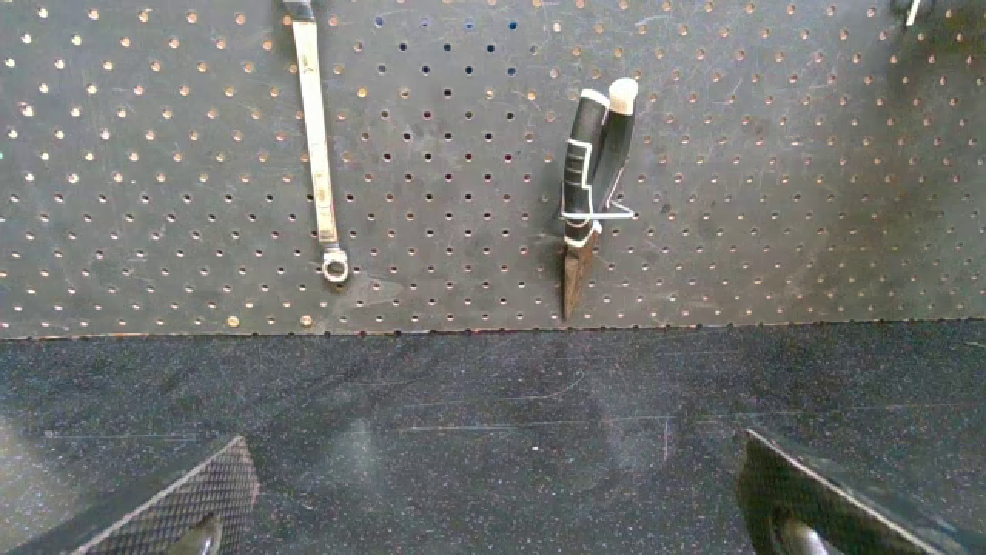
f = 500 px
Looking down the gripper's axis, how far ahead of the tips is the wrench at (x=316, y=139)?
A. 0.46 metres
B. 0.24 metres
B.
Is the wrench at (x=316, y=139) sitting left or right of the fingertips?
A. right
B. left
B.
